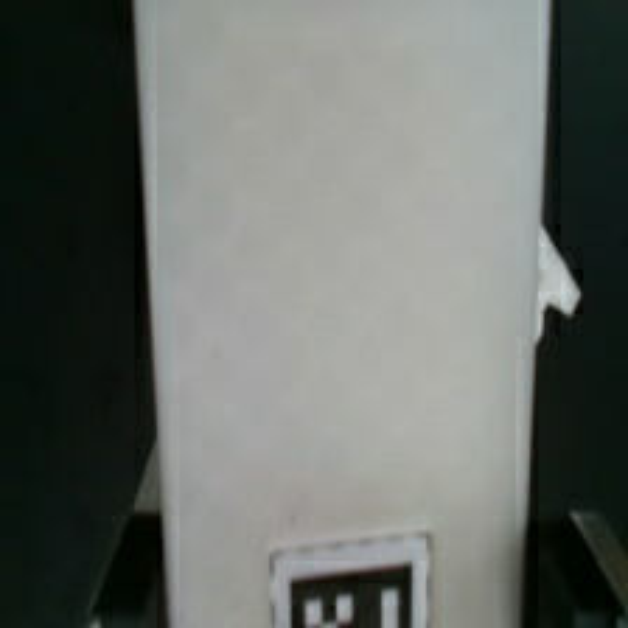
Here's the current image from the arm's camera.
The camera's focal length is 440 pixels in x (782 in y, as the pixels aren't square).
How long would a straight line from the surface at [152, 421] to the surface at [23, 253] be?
Around 7.4 cm.
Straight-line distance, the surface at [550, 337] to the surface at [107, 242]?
Around 24.3 cm.
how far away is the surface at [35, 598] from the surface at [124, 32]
Around 17.0 cm.
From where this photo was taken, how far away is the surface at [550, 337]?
Around 26.0 cm.
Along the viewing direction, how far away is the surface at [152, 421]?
Around 22.9 cm.
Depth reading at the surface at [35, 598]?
Around 23.2 cm.
